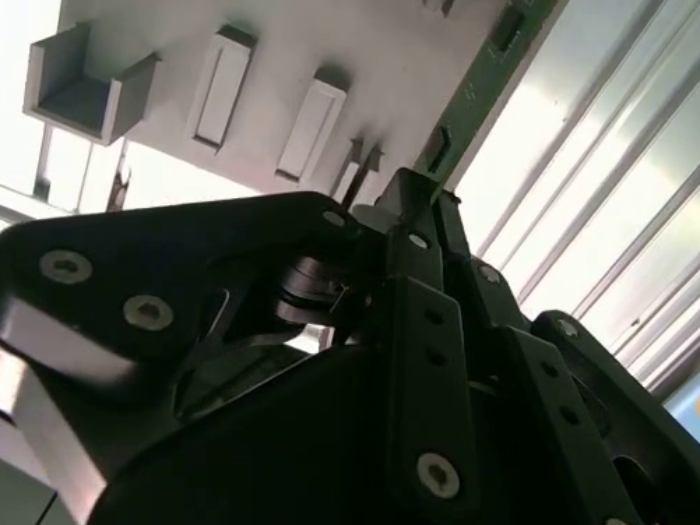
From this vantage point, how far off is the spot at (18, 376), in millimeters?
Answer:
75 mm
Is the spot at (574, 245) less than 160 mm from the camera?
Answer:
no
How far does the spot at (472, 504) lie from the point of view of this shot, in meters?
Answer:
0.064 m
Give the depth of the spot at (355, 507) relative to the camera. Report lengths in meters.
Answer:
0.066 m
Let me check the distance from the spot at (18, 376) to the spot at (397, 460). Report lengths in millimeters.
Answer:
51 mm
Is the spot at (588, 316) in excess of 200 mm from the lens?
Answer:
yes
